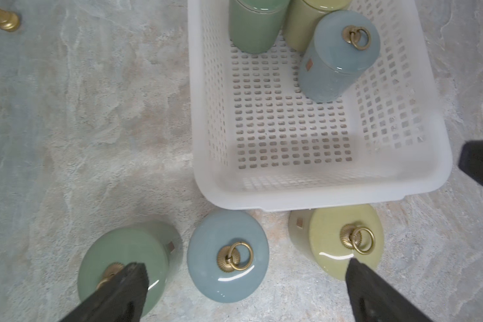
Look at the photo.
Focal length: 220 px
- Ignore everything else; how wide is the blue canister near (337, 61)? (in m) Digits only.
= 0.072
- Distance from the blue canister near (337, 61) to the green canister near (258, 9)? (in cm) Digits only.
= 10.9
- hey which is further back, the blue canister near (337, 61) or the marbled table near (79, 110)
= marbled table
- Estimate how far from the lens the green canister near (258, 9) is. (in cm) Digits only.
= 26.0
